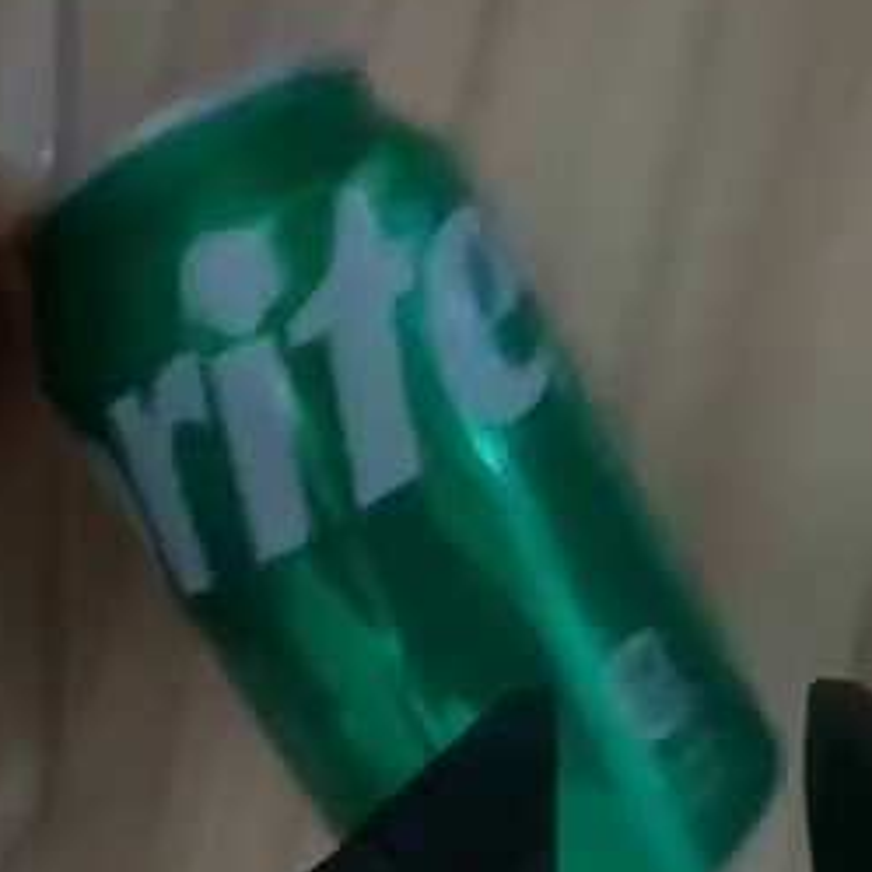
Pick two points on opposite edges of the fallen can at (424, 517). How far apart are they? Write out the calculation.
Physical span ~ 5.9 cm
Edges: (213, 648), (598, 410)
Span in the image = sqrt((598 - 213)**2 + (648 - 410)**2) = 453 px
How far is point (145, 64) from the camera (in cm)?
18.2
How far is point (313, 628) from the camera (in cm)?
13.8
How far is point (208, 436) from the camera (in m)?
0.131
